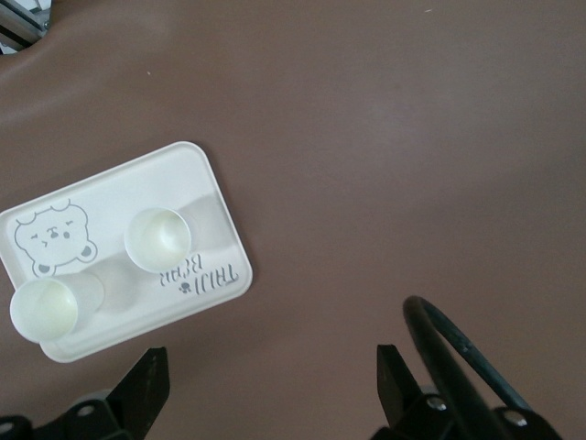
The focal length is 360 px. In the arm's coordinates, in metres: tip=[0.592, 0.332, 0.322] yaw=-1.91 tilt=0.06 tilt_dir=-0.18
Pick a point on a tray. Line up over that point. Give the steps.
Tray: at (68, 231)
Going straight down, the gripper lands at: (287, 252)
Offset right in the image ~ -0.297 m
Offset up in the image ~ 0.033 m
Image right, in the arm's axes = (cos(yaw), sin(yaw)) = (cos(-1.91), sin(-1.91)) = (-0.333, -0.943)
Image up, in the arm's axes = (-sin(yaw), cos(yaw)) = (0.943, -0.333)
Move = offset right * image right + offset up * image up = -0.297 * (-0.333, -0.943) + 0.033 * (0.943, -0.333) = (0.130, 0.269) m
Target = tip + move = (0.592, 0.332) + (0.130, 0.269) = (0.722, 0.601) m
Distance to move = sqrt(0.130**2 + 0.269**2) = 0.299 m
Lined up to begin with (within 0.02 m)? 0.299 >= 0.02, so no
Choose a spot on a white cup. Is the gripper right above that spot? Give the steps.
White cup: at (49, 306)
Going straight down, the gripper lands at: (287, 252)
Offset right in the image ~ -0.270 m
Offset up in the image ~ -0.046 m
Image right, in the arm's axes = (cos(yaw), sin(yaw)) = (cos(-1.91), sin(-1.91)) = (-0.333, -0.943)
Image up, in the arm's axes = (-sin(yaw), cos(yaw)) = (0.943, -0.333)
Move = offset right * image right + offset up * image up = -0.270 * (-0.333, -0.943) + (-0.046) * (0.943, -0.333) = (0.047, 0.270) m
Target = tip + move = (0.592, 0.332) + (0.047, 0.270) = (0.639, 0.602) m
Distance to move = sqrt(0.047**2 + 0.270**2) = 0.274 m
Lined up (within 0.02 m)? 0.274 >= 0.02, so no
